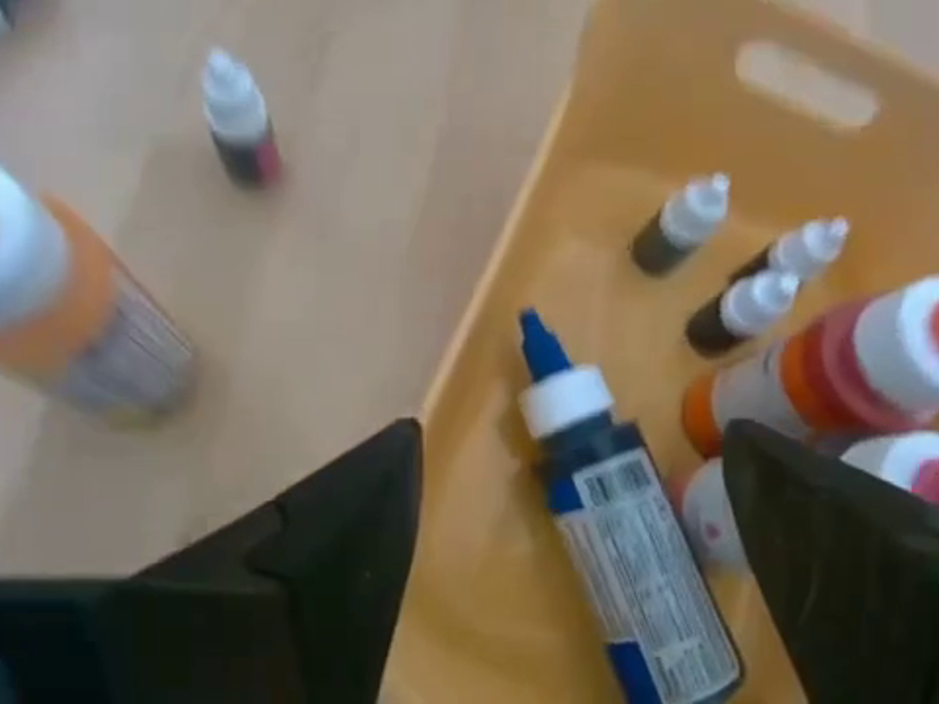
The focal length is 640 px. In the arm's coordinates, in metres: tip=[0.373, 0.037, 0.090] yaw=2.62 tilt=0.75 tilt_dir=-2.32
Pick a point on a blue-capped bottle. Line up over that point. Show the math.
Blue-capped bottle: pixel (619, 527)
Where the gripper would land: (476, 523)
Gap right in the image ~ 0.032 m
Gap up in the image ~ -0.004 m
Image right, in the arm's axes = (cos(yaw), sin(yaw)) = (cos(2.62), sin(2.62)) = (-0.867, 0.498)
Image up, in the arm's axes = (-sin(yaw), cos(yaw)) = (-0.498, -0.867)
Move = gap right * image right + gap up * image up = 0.032 * (-0.867, 0.498) + (-0.004) * (-0.498, -0.867) = (-0.026, 0.019) m
Target = tip + move = (0.373, 0.037) + (-0.026, 0.019) = (0.347, 0.056) m
Distance to move = sqrt((-0.026)**2 + 0.019**2) = 0.032 m
Already lined up (within 0.02 m)? 0.032 >= 0.02, so no
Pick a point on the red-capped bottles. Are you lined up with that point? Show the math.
Red-capped bottles: pixel (877, 360)
Where the gripper would land: (476, 523)
Gap right in the image ~ 0.075 m
Gap up in the image ~ 0.028 m
Image right, in the arm's axes = (cos(yaw), sin(yaw)) = (cos(2.62), sin(2.62)) = (-0.867, 0.498)
Image up, in the arm's axes = (-sin(yaw), cos(yaw)) = (-0.498, -0.867)
Move = gap right * image right + gap up * image up = 0.075 * (-0.867, 0.498) + 0.028 * (-0.498, -0.867) = (-0.079, 0.013) m
Target = tip + move = (0.373, 0.037) + (-0.079, 0.013) = (0.294, 0.050) m
Distance to move = sqrt((-0.079)**2 + 0.013**2) = 0.080 m
Lined up (within 0.02 m)? 0.080 >= 0.02, so no
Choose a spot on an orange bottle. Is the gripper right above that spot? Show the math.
Orange bottle: pixel (26, 284)
Where the gripper would land: (476, 523)
Gap right in the image ~ -0.096 m
Gap up in the image ~ 0.030 m
Image right, in the arm's axes = (cos(yaw), sin(yaw)) = (cos(2.62), sin(2.62)) = (-0.867, 0.498)
Image up, in the arm's axes = (-sin(yaw), cos(yaw)) = (-0.498, -0.867)
Move = gap right * image right + gap up * image up = -0.096 * (-0.867, 0.498) + 0.030 * (-0.498, -0.867) = (0.068, -0.074) m
Target = tip + move = (0.373, 0.037) + (0.068, -0.074) = (0.441, -0.037) m
Distance to move = sqrt(0.068**2 + (-0.074)**2) = 0.100 m
Lined up (within 0.02 m)? 0.100 >= 0.02, so no
